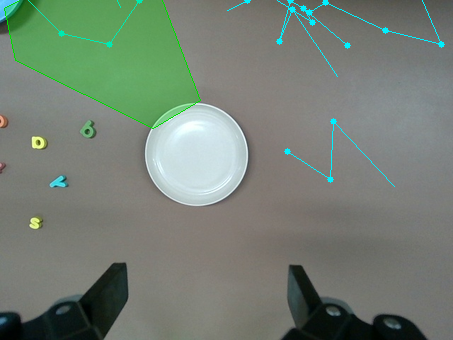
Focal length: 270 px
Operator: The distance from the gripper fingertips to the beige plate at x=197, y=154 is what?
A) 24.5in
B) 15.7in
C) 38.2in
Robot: B
